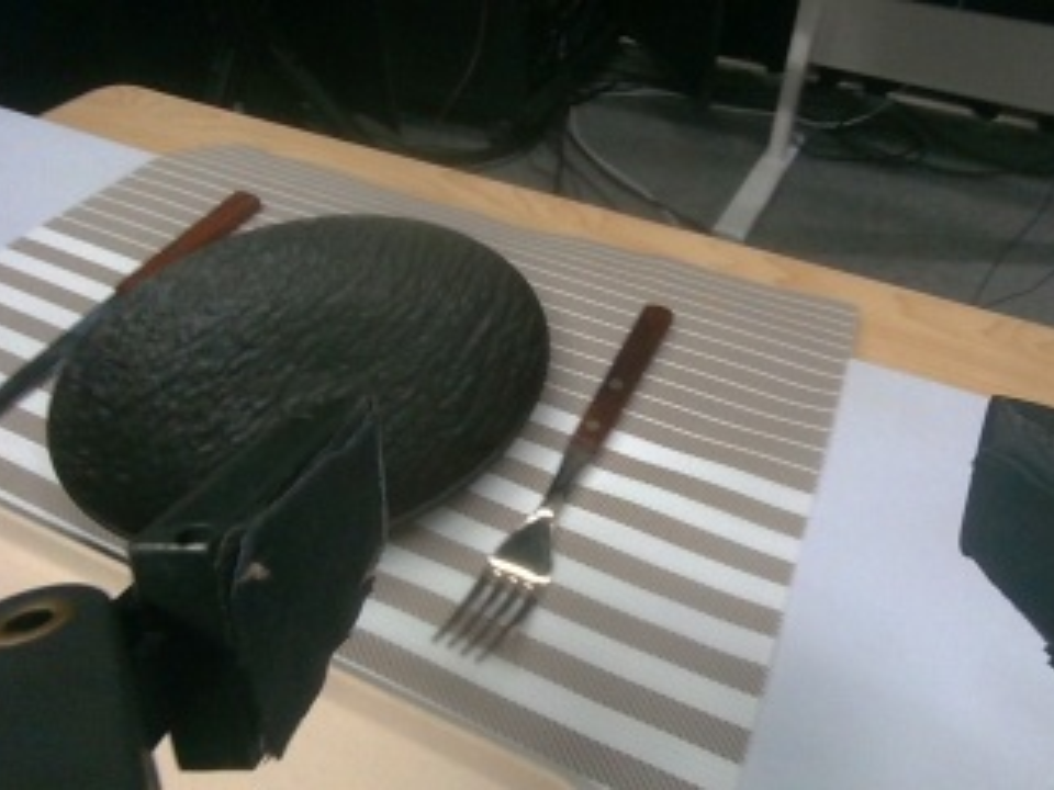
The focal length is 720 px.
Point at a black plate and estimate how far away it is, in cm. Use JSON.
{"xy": [327, 307], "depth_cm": 35.5}
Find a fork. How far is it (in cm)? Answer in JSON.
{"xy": [492, 610], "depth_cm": 26.0}
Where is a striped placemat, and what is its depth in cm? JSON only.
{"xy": [620, 689], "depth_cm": 24.3}
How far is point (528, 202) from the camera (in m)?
0.483
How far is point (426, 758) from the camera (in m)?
0.223
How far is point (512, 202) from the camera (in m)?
0.482
